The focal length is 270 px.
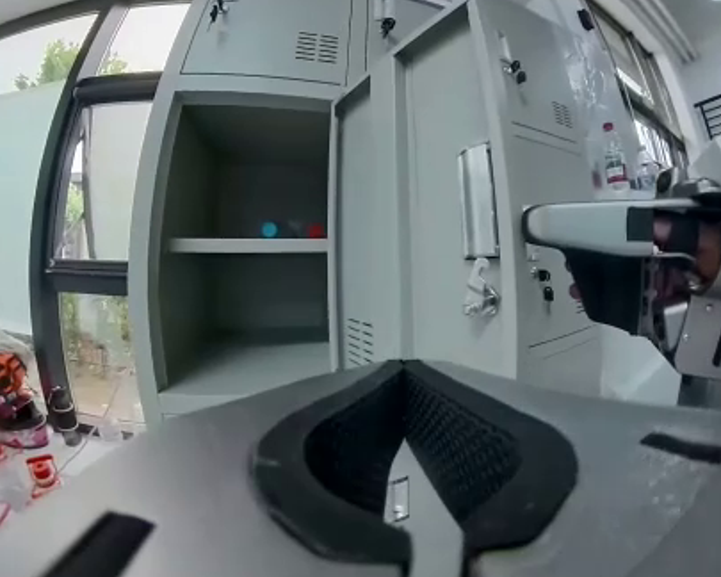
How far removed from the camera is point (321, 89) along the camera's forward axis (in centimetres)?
33.6

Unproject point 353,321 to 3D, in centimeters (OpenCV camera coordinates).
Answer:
(-1.0, 4.3, 35.6)

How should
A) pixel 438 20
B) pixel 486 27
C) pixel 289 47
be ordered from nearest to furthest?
pixel 486 27, pixel 438 20, pixel 289 47

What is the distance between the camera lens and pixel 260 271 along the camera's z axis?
0.725 m

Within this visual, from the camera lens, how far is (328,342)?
24.49 inches

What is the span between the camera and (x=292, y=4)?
0.305 m

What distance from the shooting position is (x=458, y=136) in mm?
188

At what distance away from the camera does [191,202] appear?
45.1cm

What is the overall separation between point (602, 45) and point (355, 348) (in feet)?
13.203

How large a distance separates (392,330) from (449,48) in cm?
28.0

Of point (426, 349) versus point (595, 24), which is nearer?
point (426, 349)

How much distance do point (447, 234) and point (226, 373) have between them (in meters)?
0.409

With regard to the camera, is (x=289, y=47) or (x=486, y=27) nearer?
(x=486, y=27)

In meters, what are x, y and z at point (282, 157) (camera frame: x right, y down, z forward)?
(-0.200, -0.312, 0.601)

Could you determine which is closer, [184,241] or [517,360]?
[517,360]

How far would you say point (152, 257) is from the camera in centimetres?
32.1

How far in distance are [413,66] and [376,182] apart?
13.6 centimetres

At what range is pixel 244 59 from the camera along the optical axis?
1.003 feet

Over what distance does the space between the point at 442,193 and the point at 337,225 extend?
18.4cm

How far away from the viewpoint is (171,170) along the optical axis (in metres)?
0.337

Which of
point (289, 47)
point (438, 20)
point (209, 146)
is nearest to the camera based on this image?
point (438, 20)

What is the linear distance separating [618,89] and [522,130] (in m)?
0.785

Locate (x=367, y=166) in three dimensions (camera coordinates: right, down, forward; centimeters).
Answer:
(0.6, -14.8, 30.5)
